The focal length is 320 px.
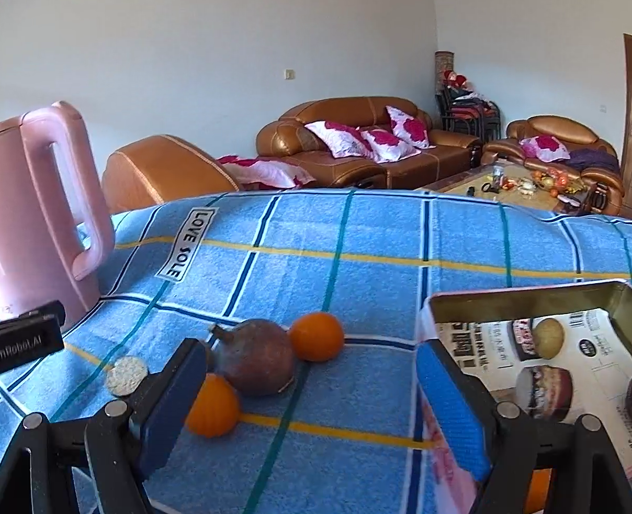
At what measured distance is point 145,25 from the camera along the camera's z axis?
58.17 inches

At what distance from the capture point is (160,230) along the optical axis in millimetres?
333

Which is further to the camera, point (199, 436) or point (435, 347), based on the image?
point (199, 436)

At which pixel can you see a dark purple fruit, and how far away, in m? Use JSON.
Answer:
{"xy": [259, 364], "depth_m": 0.171}

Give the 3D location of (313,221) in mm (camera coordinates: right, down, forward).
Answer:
(-2, -33, 304)

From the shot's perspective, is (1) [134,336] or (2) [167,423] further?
(1) [134,336]

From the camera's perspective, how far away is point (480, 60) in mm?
3128

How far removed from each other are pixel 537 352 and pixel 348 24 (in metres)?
3.265

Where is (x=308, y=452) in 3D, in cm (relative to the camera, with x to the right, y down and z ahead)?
(-0.4, 10.5, 15.0)

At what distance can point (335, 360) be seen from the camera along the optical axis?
211mm

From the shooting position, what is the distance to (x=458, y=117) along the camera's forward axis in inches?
124.90

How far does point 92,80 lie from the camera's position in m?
1.410

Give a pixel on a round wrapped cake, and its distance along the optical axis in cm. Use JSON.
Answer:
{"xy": [127, 376], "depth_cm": 16.6}

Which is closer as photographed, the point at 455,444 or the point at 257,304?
the point at 455,444

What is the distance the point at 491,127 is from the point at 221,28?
305.9 cm

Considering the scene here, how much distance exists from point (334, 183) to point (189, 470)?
1750 millimetres

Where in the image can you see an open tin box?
(620,296)

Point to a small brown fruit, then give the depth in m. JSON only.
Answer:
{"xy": [548, 338], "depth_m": 0.175}

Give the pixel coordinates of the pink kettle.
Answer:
(29, 210)

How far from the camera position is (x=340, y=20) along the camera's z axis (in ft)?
7.953

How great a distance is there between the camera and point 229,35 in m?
1.890

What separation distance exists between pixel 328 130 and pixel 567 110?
9.783 ft
